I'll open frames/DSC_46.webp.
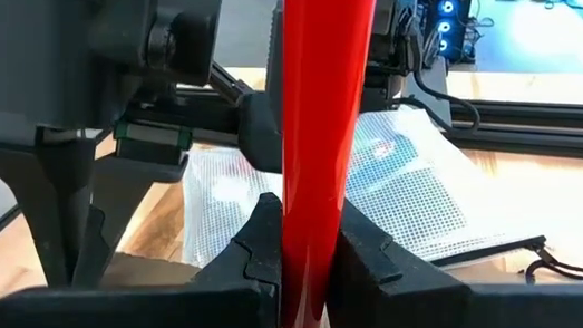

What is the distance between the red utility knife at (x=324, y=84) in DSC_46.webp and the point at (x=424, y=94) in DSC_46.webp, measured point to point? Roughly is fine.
416 mm
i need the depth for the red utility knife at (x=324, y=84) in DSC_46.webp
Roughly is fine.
52 mm
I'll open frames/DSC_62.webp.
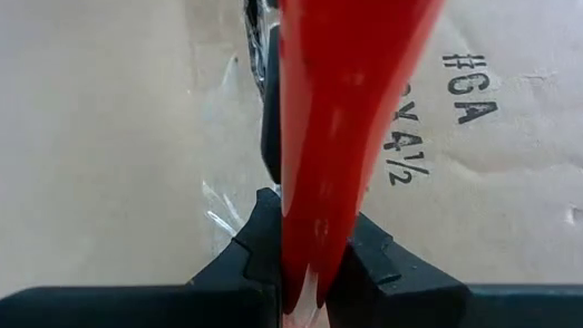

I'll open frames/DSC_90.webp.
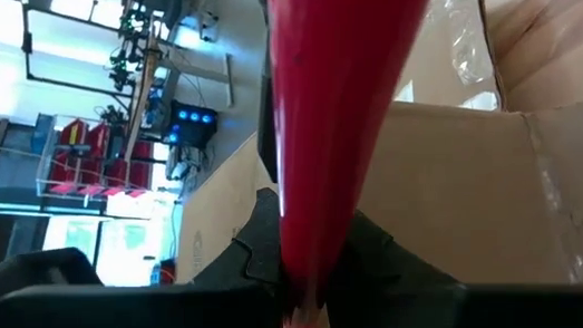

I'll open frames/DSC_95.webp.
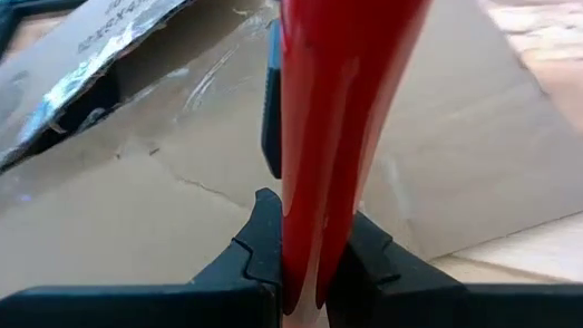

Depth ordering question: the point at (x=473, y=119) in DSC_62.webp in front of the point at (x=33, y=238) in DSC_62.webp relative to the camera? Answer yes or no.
yes
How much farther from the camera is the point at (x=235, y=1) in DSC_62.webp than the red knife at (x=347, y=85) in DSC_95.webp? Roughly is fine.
219 mm
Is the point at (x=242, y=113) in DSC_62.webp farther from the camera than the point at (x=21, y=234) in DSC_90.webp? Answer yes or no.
no
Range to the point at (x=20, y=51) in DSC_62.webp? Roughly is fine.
288 mm
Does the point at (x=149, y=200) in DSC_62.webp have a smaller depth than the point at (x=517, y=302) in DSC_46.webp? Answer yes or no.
no
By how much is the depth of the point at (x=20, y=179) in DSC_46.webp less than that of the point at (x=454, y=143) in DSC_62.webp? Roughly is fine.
115 mm
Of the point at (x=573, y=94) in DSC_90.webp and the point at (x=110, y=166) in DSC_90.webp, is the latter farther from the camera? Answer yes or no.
yes
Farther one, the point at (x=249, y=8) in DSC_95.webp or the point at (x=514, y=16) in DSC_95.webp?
the point at (x=249, y=8) in DSC_95.webp
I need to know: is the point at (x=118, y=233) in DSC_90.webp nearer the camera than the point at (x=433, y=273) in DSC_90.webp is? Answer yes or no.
no
